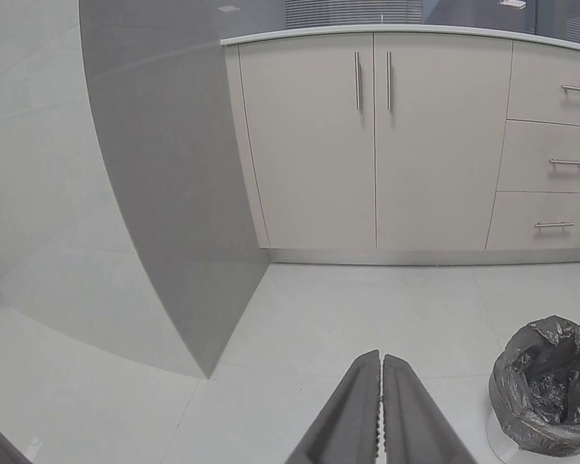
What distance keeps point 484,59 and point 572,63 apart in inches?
10.77

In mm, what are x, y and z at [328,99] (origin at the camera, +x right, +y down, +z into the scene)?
(91, -358, 727)

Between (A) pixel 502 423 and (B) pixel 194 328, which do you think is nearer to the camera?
(A) pixel 502 423

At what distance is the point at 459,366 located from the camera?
604 mm

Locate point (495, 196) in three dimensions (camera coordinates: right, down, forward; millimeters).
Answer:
(609, -104, 704)

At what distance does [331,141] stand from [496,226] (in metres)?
0.59

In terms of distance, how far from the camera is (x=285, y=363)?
2.462 feet

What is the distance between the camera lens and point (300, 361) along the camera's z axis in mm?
747

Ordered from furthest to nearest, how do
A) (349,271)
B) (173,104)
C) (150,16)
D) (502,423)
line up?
(349,271) > (173,104) > (150,16) > (502,423)

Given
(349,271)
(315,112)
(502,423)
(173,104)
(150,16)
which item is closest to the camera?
(502,423)

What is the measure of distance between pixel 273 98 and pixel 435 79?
448 mm

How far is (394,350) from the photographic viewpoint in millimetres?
717

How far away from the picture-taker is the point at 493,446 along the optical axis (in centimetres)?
40.8

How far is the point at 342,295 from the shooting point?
3.081ft

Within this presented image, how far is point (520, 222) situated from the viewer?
715 mm

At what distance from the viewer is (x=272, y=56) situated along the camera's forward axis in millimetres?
711

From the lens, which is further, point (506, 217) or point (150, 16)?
point (506, 217)

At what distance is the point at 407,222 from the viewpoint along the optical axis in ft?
2.77

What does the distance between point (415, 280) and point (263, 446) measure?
2.268 ft

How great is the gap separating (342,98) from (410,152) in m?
0.25

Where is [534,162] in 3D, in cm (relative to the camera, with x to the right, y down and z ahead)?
(69.8, -20.0, 61.0)

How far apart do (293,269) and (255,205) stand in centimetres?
29.5

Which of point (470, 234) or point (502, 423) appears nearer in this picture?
point (502, 423)
